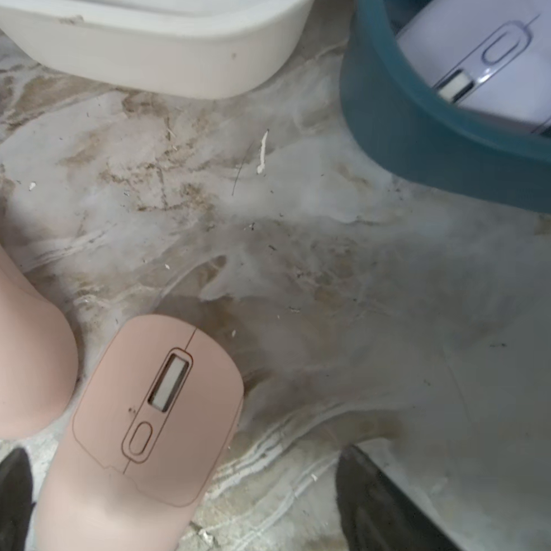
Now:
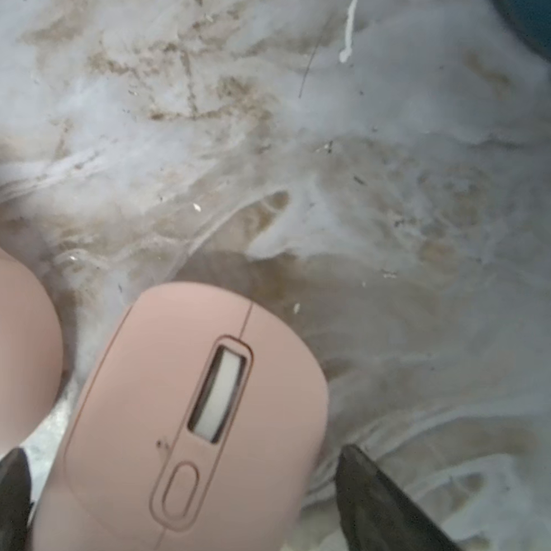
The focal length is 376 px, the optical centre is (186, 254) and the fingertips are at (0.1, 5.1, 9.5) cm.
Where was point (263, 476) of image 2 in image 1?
[196, 434]
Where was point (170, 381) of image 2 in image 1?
[138, 374]
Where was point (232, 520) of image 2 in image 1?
[174, 459]
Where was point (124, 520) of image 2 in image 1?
[105, 456]
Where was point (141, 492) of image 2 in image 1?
[116, 439]
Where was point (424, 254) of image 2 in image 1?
[318, 296]
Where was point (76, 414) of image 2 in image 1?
[83, 395]
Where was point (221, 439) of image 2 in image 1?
[168, 409]
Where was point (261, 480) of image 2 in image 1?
[194, 437]
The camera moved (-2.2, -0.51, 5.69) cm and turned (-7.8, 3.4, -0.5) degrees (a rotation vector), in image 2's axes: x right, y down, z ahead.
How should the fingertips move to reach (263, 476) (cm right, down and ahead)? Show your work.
Match in image 1: (196, 434)
Lens distortion: small
Without the rotation = (196, 434) rotated by (7.8, -3.4, 0.5) degrees = (172, 375)
Shift in y = 375 - 476 = -101 px
Pixels from centre = 375 - 254 = 121 px
Depth = (focal length * move down - pixels from centre * move ahead) / shift = (376 * (-0.51) - 121 * 5.69) / (-101) = (-191.76 - 688.49) / (-101) = -880.25 / (-101) = 8.7 cm
Right of the camera ≈ 1.8 cm
Down from the camera ≈ 4.8 cm
From the fingertips = (right, down, depth) - fingertips = (1.8, 4.8, 8.7) - (0.1, 5.1, 9.5) = (1.7, -0.3, -0.8) cm
Between the fingers? yes
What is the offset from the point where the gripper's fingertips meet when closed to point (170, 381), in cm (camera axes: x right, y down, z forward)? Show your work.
Match in image 1: (138, 374)
Lens distortion: small, but non-square pixels can throw off triangulation
Estimated depth ≈ 8.6 cm
Right of the camera ≈ -0.4 cm
Down from the camera ≈ 2.7 cm
From the fingertips = (right, down, depth) - fingertips = (-0.4, 2.7, 8.6) - (0.1, 5.1, 9.5) = (-0.5, -2.4, -0.9) cm
Between the fingers? no
